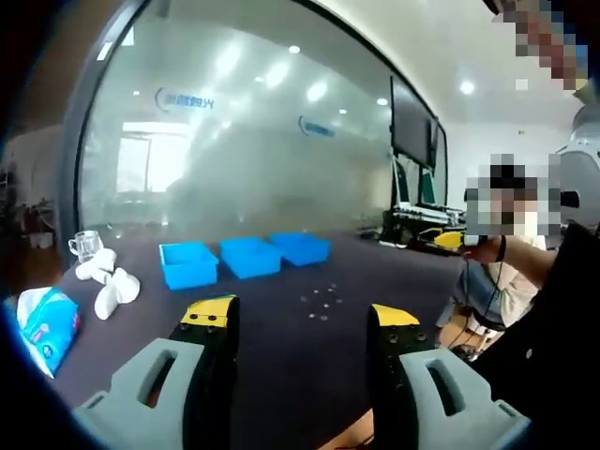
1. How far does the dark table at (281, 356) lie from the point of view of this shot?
Close to 19.5 cm.
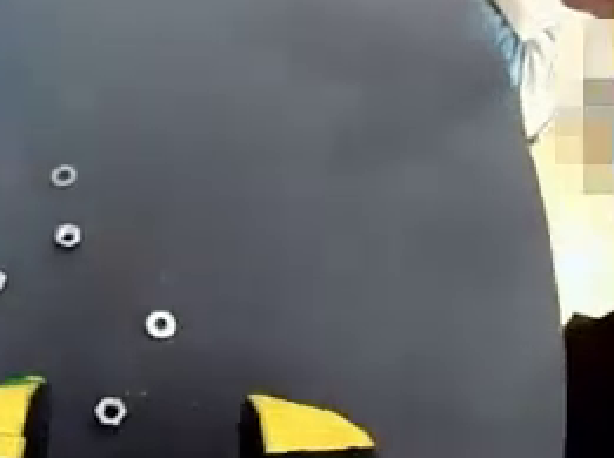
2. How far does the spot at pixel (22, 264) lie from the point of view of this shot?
Close to 14.2 cm.
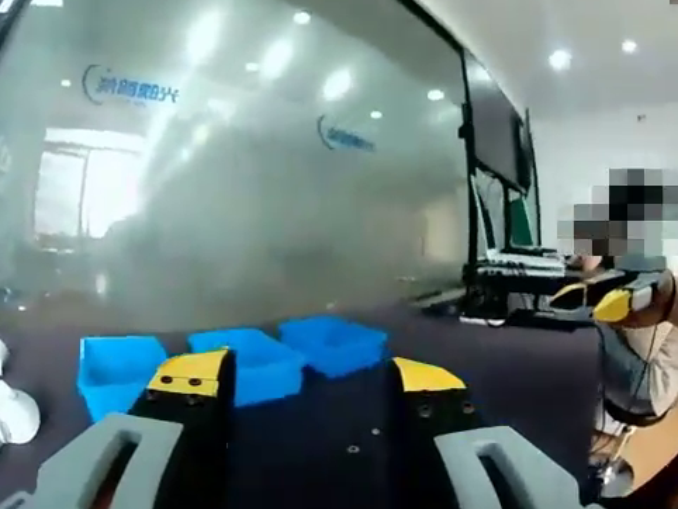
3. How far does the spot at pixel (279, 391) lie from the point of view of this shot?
Close to 34.1 cm.
